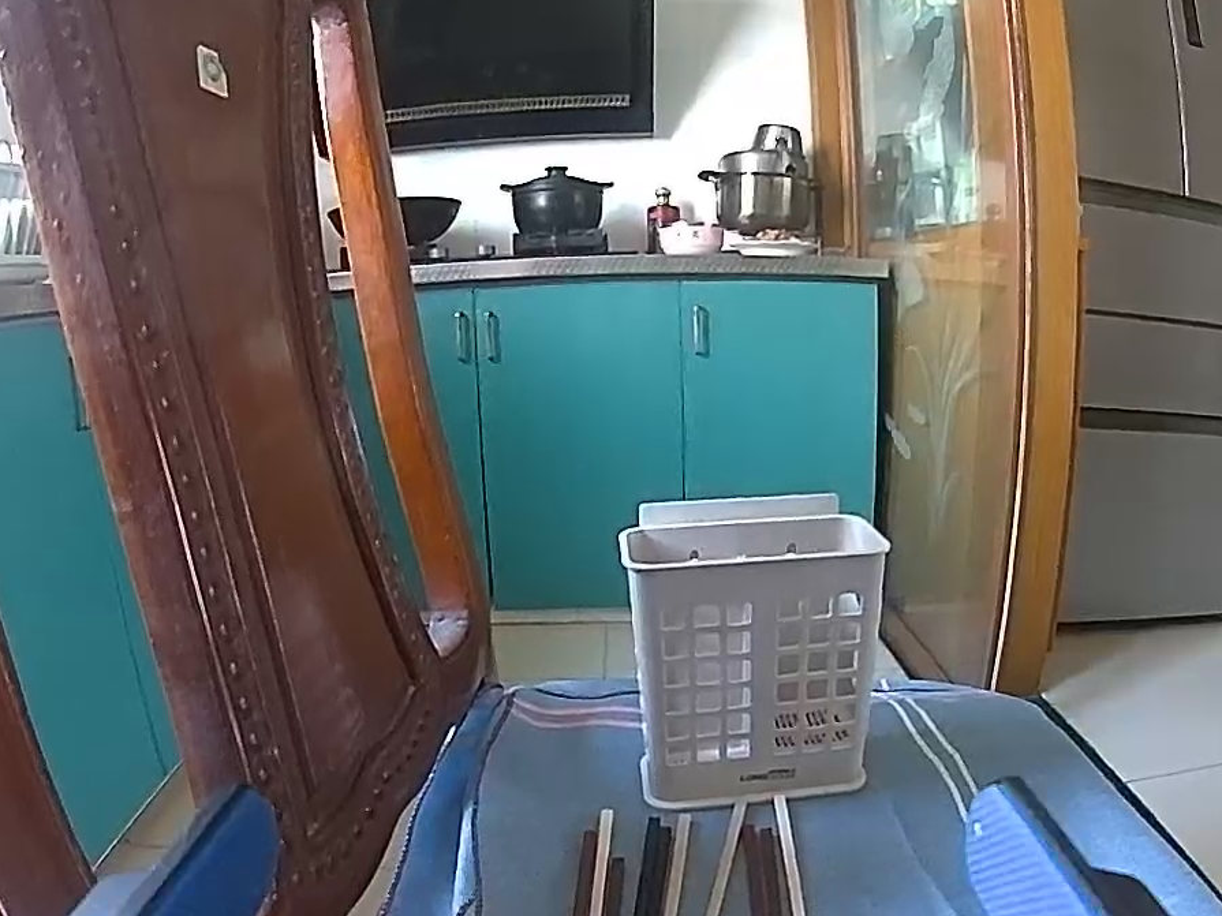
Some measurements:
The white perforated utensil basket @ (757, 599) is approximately one hundred thirty-three millimetres in width.
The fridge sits one thousand two hundred eighty millimetres from the camera.
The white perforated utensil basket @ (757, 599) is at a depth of four hundred thirty-eight millimetres.
